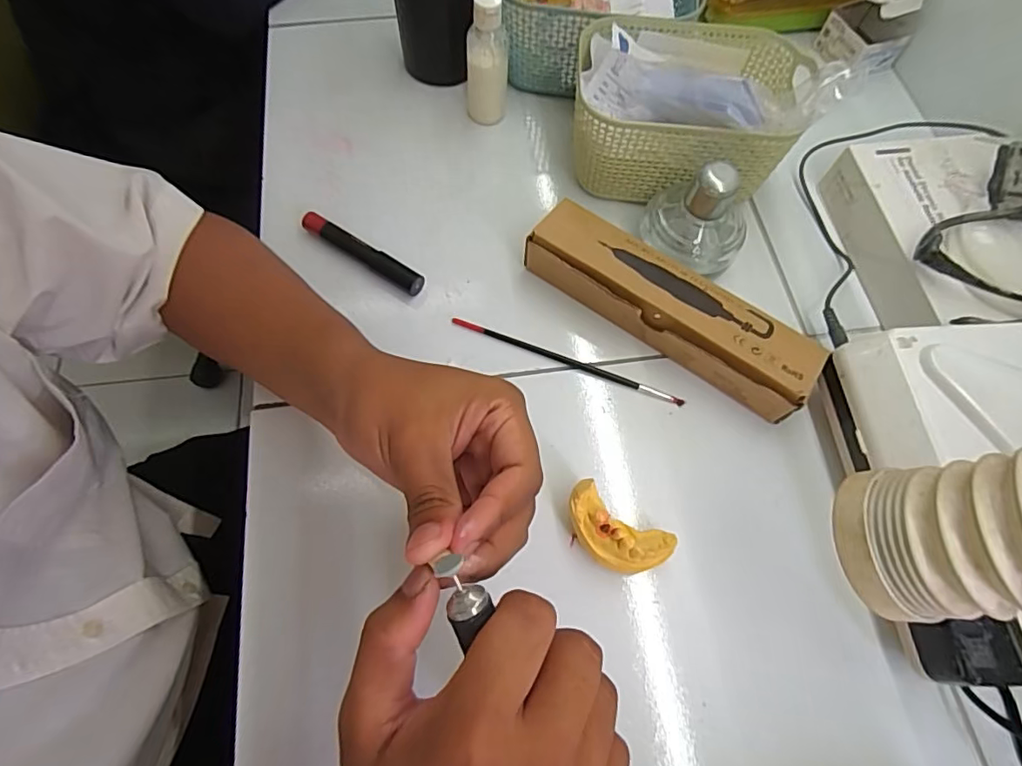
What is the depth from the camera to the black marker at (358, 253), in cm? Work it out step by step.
Edges: (304, 215), (422, 289)
Real size parallel to the image plane ≈ 10.7 cm
Apparent size = √((422 − 304)² + (289 − 215)²) = 139 px
Focal length ≈ 540 px
Distance = focal length × real size ÷ apparent size = 540 × 10.7 ÷ 139 = 41.6 cm
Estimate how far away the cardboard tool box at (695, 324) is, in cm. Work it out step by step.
Edges: (537, 222), (811, 393)
Real size parallel to the image plane ≈ 22.9 cm
Apparent size = √((811 − 537)² + (393 − 222)²) = 323 px
Distance = focal length × real size ÷ apparent size = 540 × 22.9 ÷ 323 = 38.3 cm
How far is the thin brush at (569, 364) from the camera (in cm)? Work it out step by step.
Edges: (451, 320), (685, 402)
Real size parallel to the image plane ≈ 17.8 cm
Apparent size = √((685 − 451)² + (402 − 320)²) = 248 px
Distance = focal length × real size ÷ apparent size = 540 × 17.8 ÷ 248 = 38.8 cm
